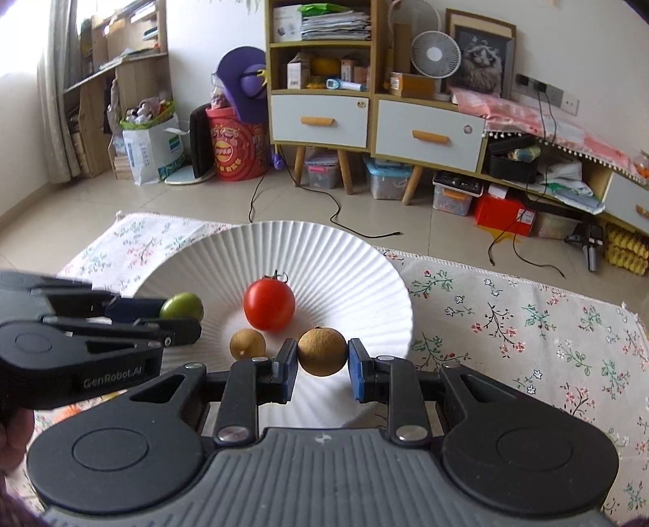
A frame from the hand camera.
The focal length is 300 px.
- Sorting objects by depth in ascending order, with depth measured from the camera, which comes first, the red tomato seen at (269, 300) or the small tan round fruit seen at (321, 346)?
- The small tan round fruit.
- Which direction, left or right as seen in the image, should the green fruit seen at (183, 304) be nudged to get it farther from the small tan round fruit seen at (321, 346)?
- Left.
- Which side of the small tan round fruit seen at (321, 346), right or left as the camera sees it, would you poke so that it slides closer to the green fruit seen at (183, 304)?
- Right.
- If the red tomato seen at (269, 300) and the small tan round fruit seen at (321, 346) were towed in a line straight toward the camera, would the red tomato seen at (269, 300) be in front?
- No.
